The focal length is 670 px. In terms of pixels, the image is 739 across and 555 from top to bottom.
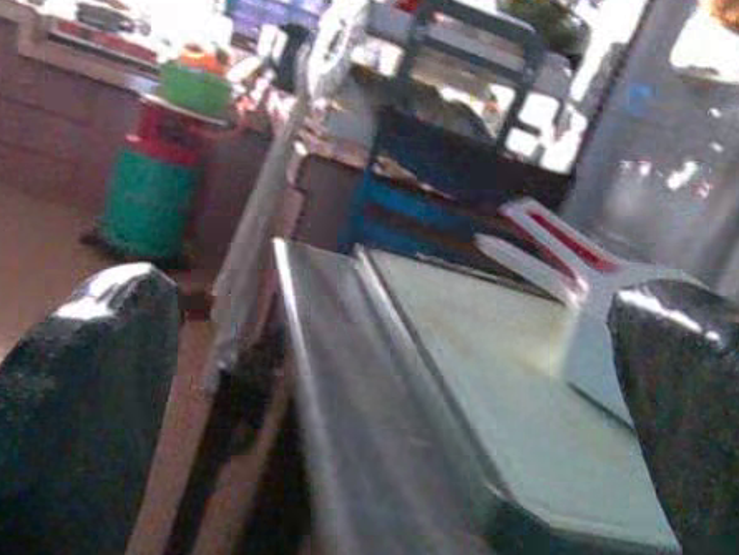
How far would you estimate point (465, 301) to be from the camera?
544 millimetres

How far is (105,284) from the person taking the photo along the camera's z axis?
0.289ft

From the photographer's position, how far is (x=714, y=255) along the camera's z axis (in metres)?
0.997

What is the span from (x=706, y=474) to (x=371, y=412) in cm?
28.8

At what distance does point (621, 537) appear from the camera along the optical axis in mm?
284

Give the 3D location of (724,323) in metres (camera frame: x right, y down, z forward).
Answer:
(0.041, 0.005, 0.081)

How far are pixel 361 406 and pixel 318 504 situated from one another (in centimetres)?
9.1

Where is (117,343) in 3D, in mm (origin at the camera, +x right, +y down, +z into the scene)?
(-29, 7, 76)

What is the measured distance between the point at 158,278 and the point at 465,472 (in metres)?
0.249

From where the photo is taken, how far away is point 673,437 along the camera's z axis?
0.087 meters

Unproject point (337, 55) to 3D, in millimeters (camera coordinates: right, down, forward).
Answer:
(-63, -430, 1313)

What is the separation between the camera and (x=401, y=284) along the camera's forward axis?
0.534 m

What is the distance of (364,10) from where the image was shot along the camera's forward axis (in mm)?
1298

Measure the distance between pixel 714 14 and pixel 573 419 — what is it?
1.114 m

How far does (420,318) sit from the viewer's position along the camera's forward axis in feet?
1.548

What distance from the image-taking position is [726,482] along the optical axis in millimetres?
75

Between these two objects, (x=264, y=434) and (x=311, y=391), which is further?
(x=264, y=434)

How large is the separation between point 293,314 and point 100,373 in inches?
15.55

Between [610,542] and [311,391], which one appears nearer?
[610,542]

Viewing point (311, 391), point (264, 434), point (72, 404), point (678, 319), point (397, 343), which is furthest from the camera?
point (264, 434)

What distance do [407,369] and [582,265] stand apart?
0.572ft

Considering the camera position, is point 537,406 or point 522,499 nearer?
point 522,499

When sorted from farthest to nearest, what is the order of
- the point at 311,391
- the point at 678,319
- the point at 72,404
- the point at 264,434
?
the point at 264,434, the point at 311,391, the point at 678,319, the point at 72,404
